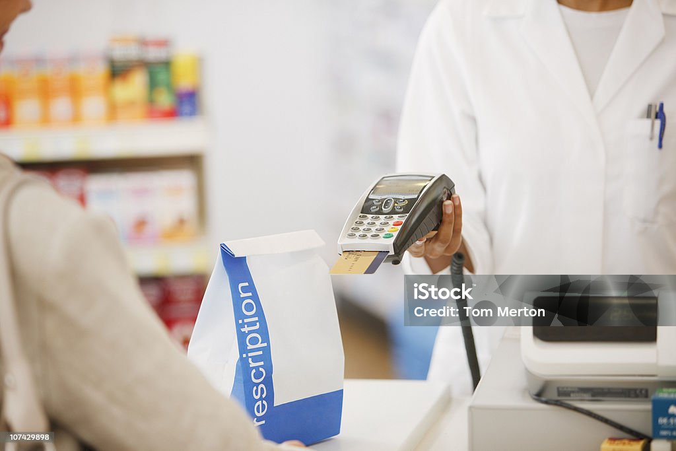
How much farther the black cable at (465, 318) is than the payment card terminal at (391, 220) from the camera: 0.7 ft.
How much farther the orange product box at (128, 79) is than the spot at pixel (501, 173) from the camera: 3.4 ft.
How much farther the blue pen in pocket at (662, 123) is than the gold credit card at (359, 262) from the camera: 1.1 ft.
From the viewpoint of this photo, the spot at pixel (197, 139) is 9.2 ft away.
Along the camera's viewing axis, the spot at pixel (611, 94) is 5.7 ft out.
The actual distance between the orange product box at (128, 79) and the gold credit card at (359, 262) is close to 5.1 ft.
